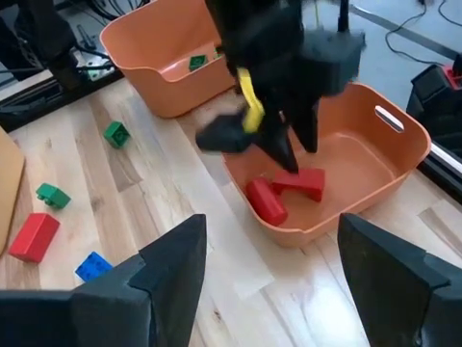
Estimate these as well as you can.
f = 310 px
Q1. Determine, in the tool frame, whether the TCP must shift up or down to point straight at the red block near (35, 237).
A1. down

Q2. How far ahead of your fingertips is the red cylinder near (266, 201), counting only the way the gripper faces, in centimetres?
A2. roughly 24.4cm

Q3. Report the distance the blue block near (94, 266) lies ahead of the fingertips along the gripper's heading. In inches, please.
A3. roughly 8.6in

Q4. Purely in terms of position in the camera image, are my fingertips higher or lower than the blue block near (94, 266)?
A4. higher

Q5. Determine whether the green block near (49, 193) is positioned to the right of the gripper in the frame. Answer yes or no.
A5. no

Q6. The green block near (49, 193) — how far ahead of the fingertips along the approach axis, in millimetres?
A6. roughly 318mm

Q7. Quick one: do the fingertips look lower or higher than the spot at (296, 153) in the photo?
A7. lower

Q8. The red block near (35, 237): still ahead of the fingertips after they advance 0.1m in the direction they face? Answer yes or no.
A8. yes

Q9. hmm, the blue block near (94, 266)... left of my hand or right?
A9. left

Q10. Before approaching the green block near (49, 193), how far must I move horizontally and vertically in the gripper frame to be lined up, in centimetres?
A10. left 29.1cm, down 12.7cm

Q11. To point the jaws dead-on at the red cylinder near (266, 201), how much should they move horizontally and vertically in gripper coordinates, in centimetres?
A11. right 1.9cm, down 10.6cm

